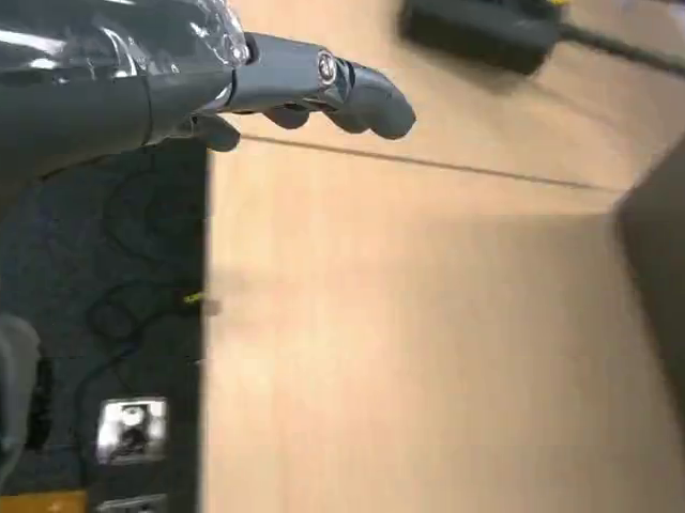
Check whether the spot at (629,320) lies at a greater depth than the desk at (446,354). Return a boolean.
True
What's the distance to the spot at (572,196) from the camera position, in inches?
24.3
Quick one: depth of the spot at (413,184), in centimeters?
53.8
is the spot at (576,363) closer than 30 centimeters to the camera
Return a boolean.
False
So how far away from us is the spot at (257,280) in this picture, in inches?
16.4
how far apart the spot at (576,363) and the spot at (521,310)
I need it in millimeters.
73
